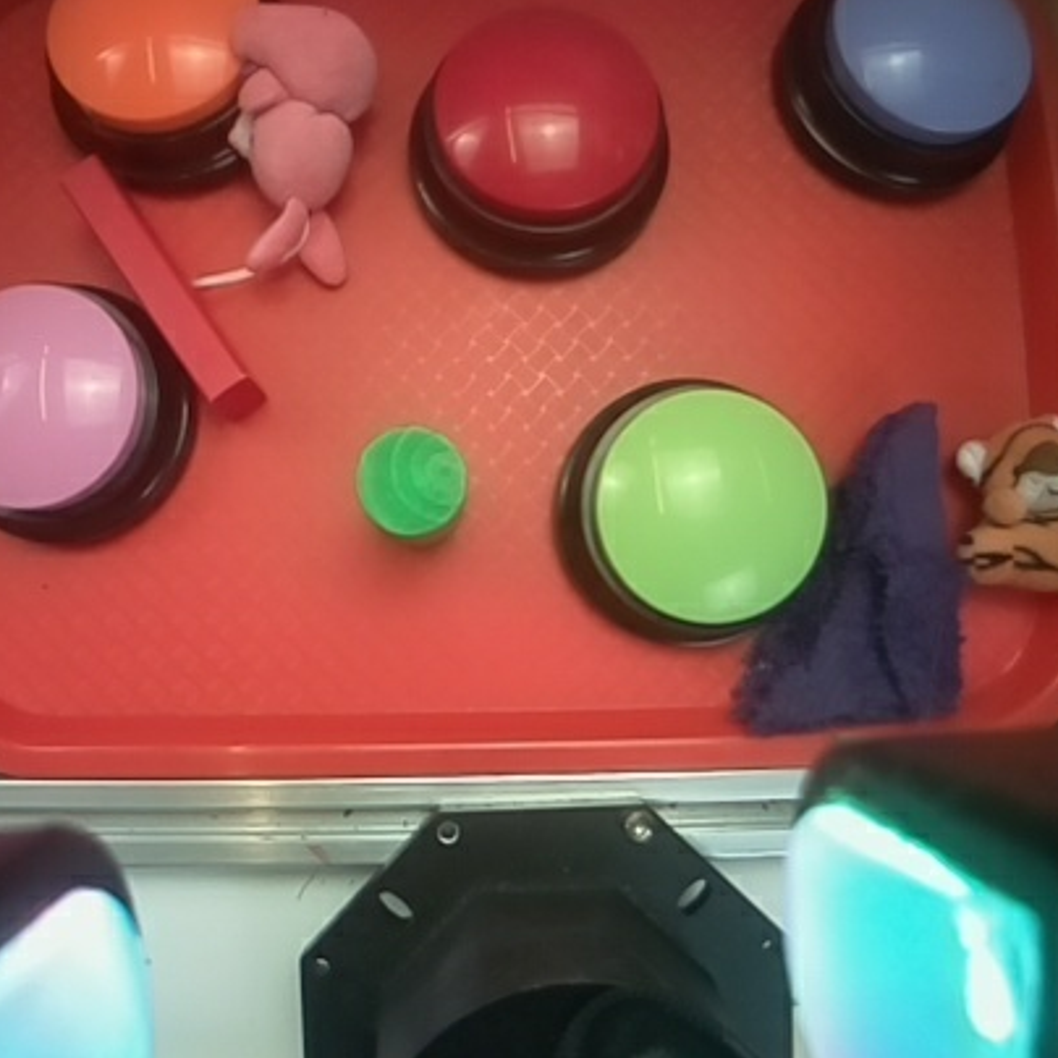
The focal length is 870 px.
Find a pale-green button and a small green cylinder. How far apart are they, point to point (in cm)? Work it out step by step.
Pale-green button: pixel (708, 509), depth ~ 25.6 cm
Small green cylinder: pixel (412, 485), depth ~ 23.7 cm
Gap across the image ~ 8.7 cm
Depth gap = 25.6 - 23.7 = 1.9 cm
Distance = sqrt(gap across the image**2 + depth gap**2) = sqrt(8.7**2 + 1.9**2) = 8.9 cm
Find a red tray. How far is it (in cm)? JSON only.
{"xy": [462, 676], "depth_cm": 29.1}
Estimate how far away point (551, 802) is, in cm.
27.9
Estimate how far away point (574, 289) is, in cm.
29.5
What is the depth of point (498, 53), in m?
0.264
